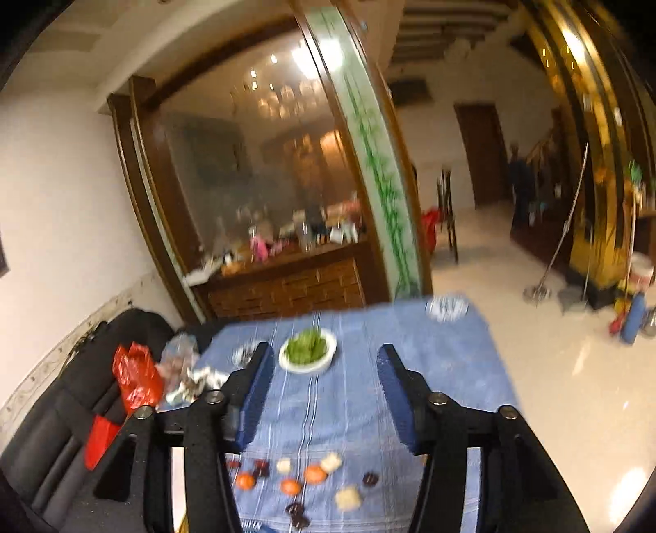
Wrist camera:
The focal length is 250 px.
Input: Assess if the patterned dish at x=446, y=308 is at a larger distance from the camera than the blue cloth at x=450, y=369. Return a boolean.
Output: true
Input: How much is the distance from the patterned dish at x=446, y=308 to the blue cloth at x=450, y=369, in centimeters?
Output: 24.2
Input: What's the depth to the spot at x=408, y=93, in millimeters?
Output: 3426
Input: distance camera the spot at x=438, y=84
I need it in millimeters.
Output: 3188
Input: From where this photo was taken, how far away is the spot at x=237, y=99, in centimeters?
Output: 113.6
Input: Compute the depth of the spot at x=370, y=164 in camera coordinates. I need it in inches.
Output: 48.4
